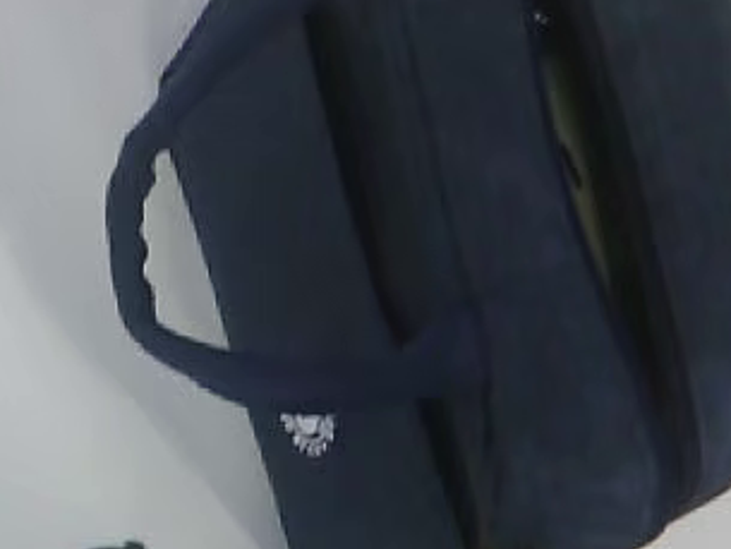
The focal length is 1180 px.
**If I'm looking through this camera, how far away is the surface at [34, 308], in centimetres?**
47.3 cm

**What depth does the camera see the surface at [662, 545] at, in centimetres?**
53.0 cm

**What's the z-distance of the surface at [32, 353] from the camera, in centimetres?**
46.8 cm

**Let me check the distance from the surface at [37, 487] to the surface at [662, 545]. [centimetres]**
27.4 cm

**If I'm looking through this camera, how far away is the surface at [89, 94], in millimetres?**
478 mm

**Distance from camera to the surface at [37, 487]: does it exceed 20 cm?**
yes

